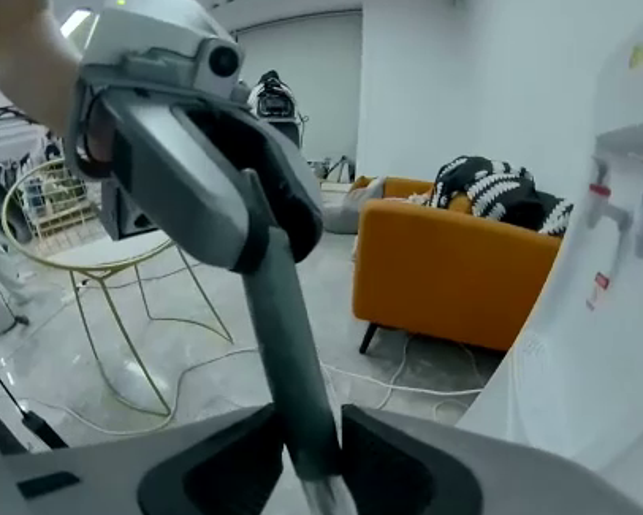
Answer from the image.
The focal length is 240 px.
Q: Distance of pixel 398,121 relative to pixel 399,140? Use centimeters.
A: approx. 20.8 centimetres
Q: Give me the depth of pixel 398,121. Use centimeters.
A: approx. 241.0 centimetres
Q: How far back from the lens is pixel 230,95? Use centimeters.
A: approx. 12.6 centimetres
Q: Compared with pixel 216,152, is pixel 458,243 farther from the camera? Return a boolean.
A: true
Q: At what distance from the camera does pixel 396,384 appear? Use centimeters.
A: approx. 72.6 centimetres
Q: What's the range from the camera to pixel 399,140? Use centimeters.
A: approx. 246.6 centimetres
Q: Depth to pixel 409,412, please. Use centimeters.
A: approx. 62.4 centimetres
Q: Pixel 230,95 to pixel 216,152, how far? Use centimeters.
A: approx. 8.3 centimetres
